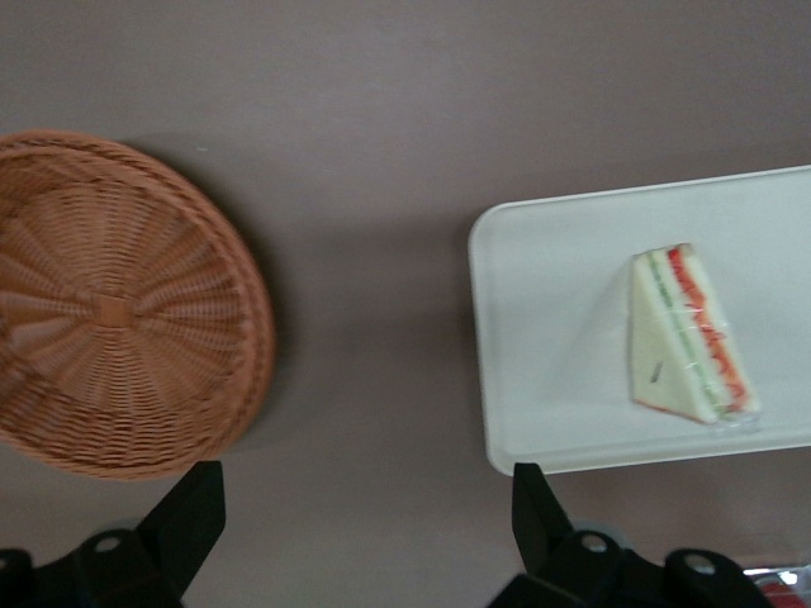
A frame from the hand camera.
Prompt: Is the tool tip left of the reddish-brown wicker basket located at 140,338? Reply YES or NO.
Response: NO

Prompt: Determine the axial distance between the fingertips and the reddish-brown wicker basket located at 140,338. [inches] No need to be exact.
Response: 11 in

